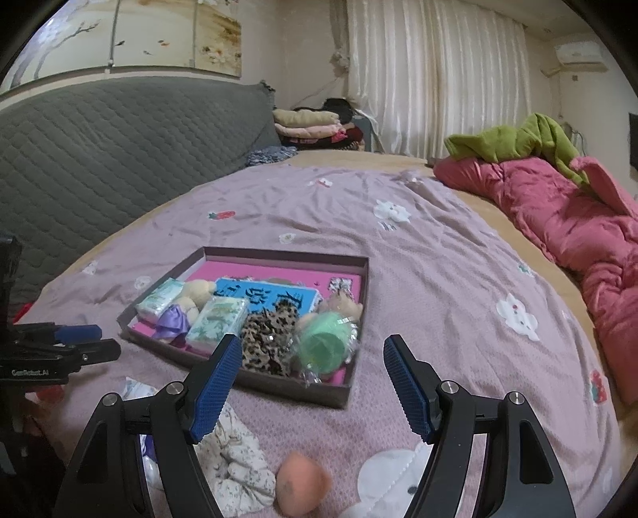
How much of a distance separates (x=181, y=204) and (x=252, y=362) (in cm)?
68.5

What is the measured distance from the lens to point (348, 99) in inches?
85.94

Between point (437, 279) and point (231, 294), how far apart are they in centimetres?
30.5

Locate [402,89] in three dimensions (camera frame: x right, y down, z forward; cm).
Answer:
(92.5, -193.9, 194.3)

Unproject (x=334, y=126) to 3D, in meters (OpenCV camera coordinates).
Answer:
(0.150, -1.105, 1.625)

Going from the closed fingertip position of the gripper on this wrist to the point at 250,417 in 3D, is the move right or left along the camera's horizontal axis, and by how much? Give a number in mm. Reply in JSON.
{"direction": "left", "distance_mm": 58}

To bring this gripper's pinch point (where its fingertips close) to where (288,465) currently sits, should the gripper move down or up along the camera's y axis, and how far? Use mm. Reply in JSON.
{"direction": "down", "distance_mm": 98}

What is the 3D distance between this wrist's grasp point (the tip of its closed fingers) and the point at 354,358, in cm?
9.1

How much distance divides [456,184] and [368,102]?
1.98 meters

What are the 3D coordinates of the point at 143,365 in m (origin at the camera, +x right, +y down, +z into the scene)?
(-0.199, 0.107, 0.221)

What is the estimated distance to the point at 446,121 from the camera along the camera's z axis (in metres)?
1.99

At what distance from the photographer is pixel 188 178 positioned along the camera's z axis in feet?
2.92

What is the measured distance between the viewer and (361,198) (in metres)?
0.64

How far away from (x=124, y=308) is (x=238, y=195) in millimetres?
498

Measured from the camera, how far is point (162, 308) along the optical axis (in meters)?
0.27

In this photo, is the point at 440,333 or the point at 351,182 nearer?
the point at 440,333

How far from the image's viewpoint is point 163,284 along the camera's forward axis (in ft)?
1.04

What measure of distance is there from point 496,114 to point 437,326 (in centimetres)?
300.2

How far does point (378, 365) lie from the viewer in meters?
0.23

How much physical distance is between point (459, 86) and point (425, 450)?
3.02 m

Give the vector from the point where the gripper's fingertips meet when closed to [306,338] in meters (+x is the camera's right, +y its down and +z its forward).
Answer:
(-0.008, 0.015, 0.060)

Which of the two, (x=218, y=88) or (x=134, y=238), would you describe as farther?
(x=218, y=88)

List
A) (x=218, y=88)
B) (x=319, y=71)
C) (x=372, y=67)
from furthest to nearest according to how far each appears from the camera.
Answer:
(x=319, y=71) → (x=372, y=67) → (x=218, y=88)

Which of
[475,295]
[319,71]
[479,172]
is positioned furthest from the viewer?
[319,71]

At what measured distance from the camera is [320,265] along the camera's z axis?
0.38 meters

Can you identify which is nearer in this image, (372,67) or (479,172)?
(479,172)

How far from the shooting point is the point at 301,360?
0.615 ft
